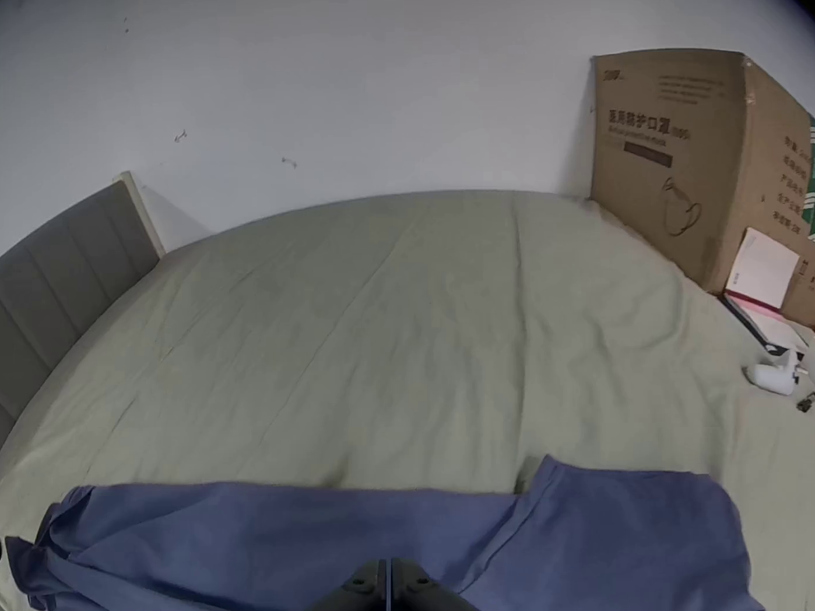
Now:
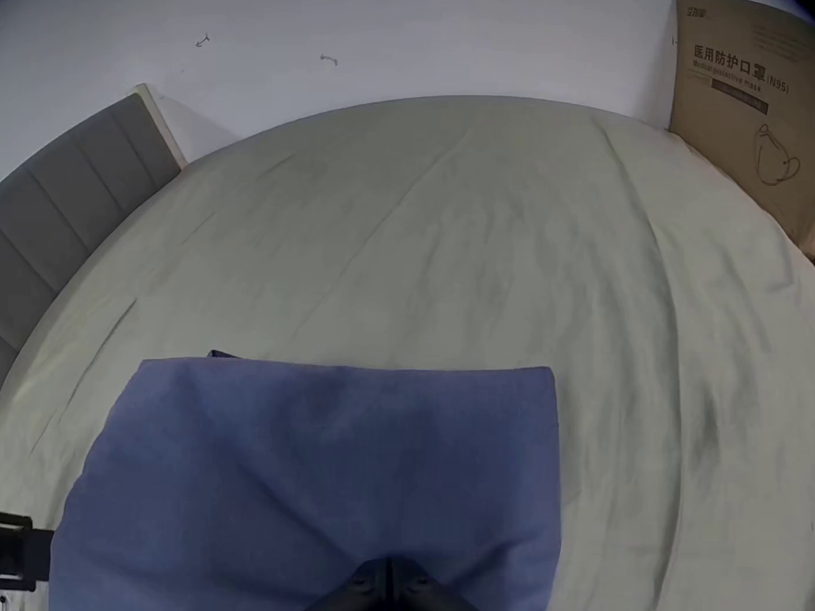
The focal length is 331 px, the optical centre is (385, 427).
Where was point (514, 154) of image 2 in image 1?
[427, 268]
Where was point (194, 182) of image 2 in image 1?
[174, 279]
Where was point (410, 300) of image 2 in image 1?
[330, 414]
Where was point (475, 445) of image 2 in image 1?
[361, 506]
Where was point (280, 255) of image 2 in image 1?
[247, 375]
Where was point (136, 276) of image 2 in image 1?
[134, 374]
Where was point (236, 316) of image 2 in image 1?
[218, 423]
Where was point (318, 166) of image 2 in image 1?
[276, 285]
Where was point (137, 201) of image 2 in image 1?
[123, 288]
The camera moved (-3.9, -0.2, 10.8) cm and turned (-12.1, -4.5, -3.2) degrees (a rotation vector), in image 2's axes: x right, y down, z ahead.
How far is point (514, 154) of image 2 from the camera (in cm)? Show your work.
In image 1: (427, 268)
Lens distortion: too large to triangulate
Estimated depth ≈ 28.4 cm
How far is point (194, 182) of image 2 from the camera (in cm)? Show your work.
In image 1: (174, 279)
Lens distortion: too large to triangulate
Estimated depth ≈ 51.0 cm
